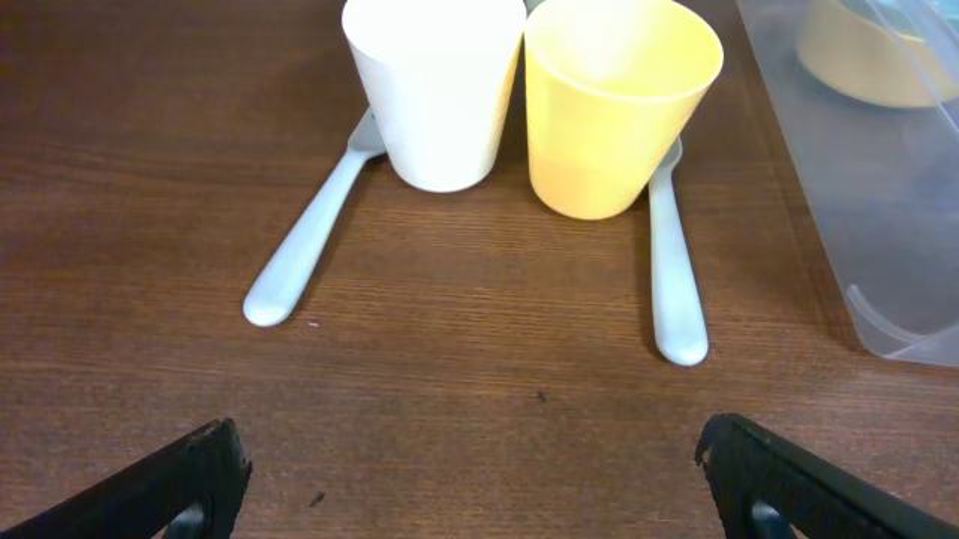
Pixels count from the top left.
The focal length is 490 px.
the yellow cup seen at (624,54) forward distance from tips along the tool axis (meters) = 0.174
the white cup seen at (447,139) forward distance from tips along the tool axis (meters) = 0.151
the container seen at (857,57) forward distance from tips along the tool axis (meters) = 0.224
